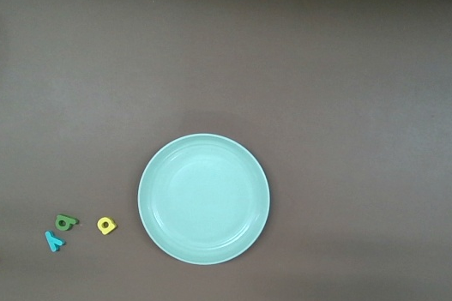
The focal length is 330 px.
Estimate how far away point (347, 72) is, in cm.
48.9
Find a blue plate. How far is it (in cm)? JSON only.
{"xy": [204, 191], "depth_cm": 51.5}
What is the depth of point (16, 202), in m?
0.54
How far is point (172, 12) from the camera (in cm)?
49.1
